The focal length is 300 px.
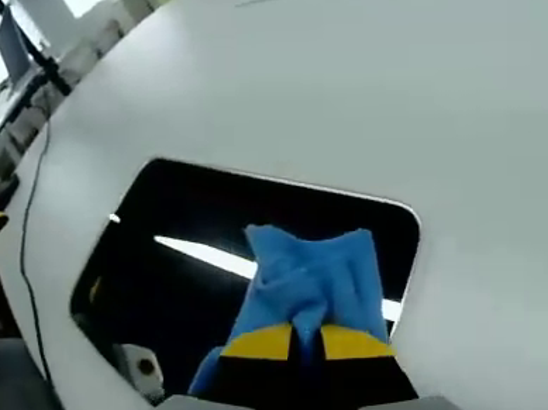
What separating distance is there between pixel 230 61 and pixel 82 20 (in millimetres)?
4863

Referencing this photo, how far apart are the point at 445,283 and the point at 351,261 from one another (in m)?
0.054

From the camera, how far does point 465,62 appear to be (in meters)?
0.191

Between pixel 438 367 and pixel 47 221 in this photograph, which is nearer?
pixel 438 367

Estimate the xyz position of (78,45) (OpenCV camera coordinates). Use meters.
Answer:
(-3.025, -2.354, 3.301)

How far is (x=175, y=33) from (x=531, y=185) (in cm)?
58.6

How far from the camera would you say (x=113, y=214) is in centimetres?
23.9

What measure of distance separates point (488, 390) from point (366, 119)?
0.606 feet

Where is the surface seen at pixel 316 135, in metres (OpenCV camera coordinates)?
(0.030, -0.049, 0.204)

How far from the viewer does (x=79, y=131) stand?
39.9 cm

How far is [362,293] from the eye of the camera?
0.114 m

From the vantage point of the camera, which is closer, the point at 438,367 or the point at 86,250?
the point at 438,367

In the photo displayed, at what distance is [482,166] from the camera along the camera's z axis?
145 mm

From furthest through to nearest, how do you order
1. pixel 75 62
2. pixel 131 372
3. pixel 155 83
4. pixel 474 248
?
pixel 75 62 > pixel 155 83 > pixel 131 372 > pixel 474 248

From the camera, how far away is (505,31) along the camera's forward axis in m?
0.194

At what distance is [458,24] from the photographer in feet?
0.724

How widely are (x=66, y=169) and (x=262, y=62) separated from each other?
305 mm

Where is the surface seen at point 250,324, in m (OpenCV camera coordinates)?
(-0.010, 0.050, 0.118)

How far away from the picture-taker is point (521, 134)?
143mm

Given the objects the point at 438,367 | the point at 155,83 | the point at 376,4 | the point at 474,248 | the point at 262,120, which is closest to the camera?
the point at 438,367

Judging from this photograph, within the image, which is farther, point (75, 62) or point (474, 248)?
point (75, 62)

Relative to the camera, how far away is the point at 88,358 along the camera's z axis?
0.572 ft

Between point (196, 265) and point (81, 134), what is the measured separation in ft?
1.192
